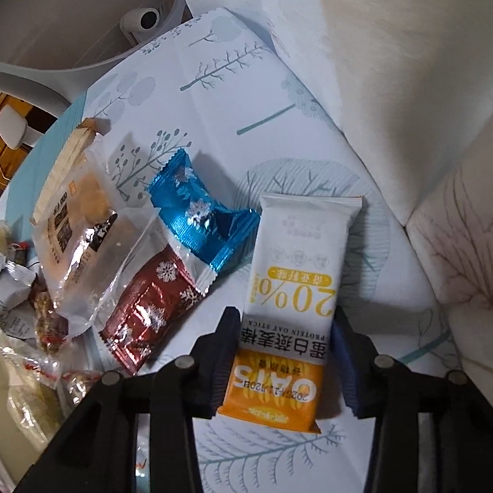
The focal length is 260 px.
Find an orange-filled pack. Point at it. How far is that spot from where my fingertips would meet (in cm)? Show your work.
Where the fingertips would meet: pixel (285, 316), depth ≈ 12.9 cm
Orange-filled pack: pixel (273, 387), depth ≈ 10.1 cm
Forward = object depth − fingertip depth = 10.1 − 12.9 = -2.8 cm
Right of the fingertips ≈ -0.5 cm
Down from the fingertips ≈ 2.6 cm
Distance = √(forward² + right² + down²) = √((-2.8)² + (-0.5)² + 2.6²) = 3.9 cm
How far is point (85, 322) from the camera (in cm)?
12.4
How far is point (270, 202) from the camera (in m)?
0.13
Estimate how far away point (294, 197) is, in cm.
13.2
